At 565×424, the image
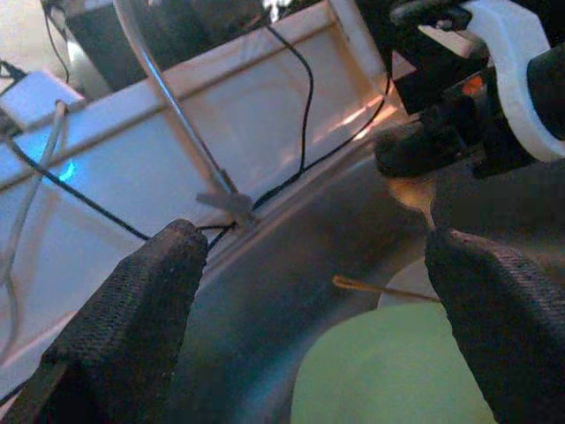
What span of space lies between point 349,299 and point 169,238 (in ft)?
1.35

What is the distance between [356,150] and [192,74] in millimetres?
268

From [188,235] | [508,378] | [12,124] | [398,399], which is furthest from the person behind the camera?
[12,124]

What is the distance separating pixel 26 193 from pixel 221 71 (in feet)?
0.97

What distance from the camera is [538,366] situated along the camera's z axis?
6.2cm

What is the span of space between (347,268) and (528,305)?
43.9 cm

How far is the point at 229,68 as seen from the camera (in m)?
0.52

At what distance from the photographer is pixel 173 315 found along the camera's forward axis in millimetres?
79

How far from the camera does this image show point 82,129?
1.372 feet

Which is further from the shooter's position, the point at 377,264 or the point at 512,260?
the point at 377,264

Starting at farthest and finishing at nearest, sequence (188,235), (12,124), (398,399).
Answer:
(12,124)
(398,399)
(188,235)

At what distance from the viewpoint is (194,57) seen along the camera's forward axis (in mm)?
498

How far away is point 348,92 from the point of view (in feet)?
2.17

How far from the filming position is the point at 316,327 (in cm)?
45.8

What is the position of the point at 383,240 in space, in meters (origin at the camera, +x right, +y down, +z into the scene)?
(0.143, 0.038, 0.516)

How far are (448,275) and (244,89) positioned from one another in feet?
1.67

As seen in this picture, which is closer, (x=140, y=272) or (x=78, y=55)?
(x=140, y=272)

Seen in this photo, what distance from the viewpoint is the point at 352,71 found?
2.157 feet

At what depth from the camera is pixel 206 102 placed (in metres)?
0.51

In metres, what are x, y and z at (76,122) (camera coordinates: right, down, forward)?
(-0.244, -0.109, 0.414)

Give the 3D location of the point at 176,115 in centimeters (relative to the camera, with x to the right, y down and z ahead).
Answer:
(-13.8, -12.6, 44.9)

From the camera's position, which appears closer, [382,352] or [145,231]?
[382,352]

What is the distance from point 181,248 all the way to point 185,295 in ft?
0.04
